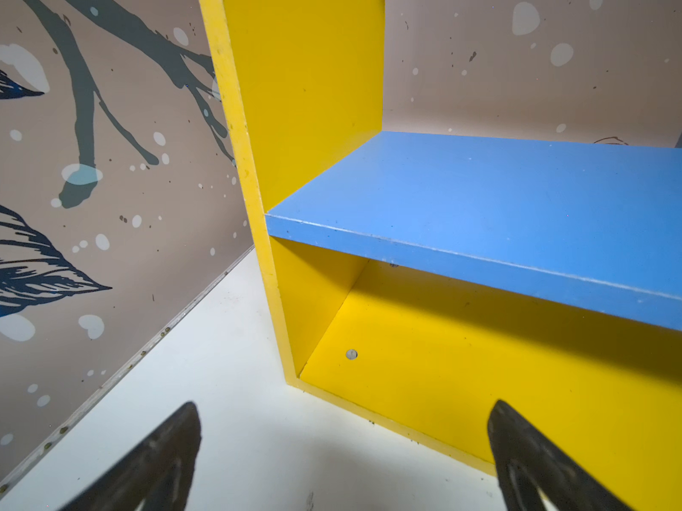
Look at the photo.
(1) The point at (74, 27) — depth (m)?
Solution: 0.236 m
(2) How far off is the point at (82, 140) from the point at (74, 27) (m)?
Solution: 0.085 m
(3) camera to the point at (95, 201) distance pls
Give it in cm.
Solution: 26.8 cm
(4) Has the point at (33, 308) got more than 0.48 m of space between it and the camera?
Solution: no
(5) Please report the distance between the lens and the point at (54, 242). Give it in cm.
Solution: 24.3 cm
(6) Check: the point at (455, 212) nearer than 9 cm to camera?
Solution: no
